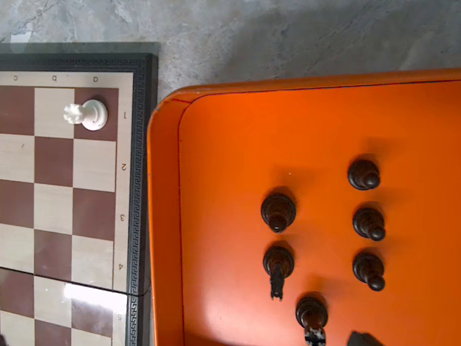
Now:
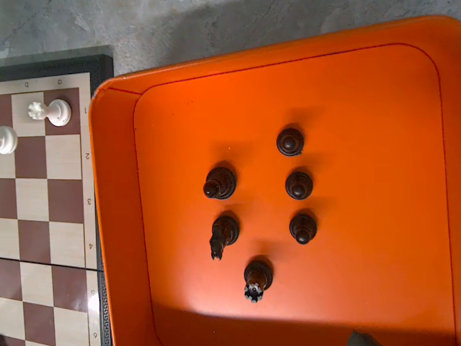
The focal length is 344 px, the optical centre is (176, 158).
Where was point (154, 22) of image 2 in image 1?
[212, 22]
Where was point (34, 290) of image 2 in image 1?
[49, 308]
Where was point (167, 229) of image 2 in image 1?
[210, 254]
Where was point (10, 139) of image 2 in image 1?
[30, 138]
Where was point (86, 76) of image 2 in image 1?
[128, 77]
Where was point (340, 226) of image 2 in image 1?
[408, 268]
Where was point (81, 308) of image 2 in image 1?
[104, 332]
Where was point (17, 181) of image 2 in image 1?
[36, 187]
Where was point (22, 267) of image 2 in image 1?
[36, 281]
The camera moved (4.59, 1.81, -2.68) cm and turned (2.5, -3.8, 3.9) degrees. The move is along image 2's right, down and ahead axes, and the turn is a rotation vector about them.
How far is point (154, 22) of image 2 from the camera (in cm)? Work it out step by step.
In image 1: (212, 22)
Lens distortion: small, but non-square pixels can throw off triangulation
Depth by eye ≈ 23.7 cm
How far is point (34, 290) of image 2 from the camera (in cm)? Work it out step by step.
In image 1: (49, 308)
Lens distortion: small, but non-square pixels can throw off triangulation
Depth by eye ≈ 27.1 cm
